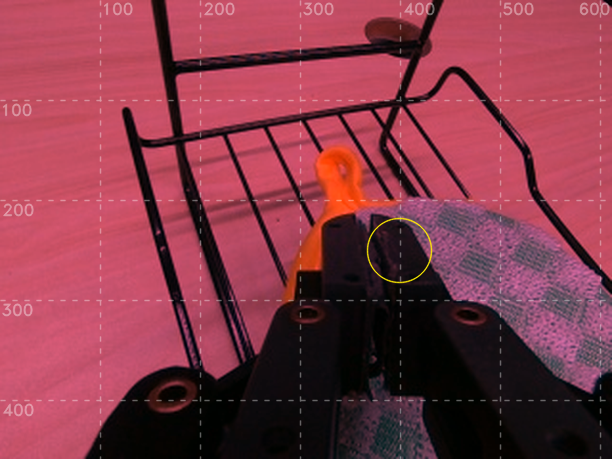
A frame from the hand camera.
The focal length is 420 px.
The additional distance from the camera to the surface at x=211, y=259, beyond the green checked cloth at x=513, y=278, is 5 centimeters.
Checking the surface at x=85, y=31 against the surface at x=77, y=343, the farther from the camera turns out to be the surface at x=85, y=31.
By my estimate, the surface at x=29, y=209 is 18 centimeters from the camera.
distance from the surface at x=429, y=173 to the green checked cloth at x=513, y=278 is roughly 11 centimeters
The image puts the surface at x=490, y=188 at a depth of 22 centimeters.
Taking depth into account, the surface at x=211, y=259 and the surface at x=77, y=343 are 6 centimeters apart.
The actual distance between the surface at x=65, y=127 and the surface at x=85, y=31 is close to 8 centimeters.
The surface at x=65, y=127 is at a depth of 21 centimeters.
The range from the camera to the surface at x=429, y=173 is 22 centimeters.
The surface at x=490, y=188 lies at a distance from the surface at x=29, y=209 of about 22 centimeters.
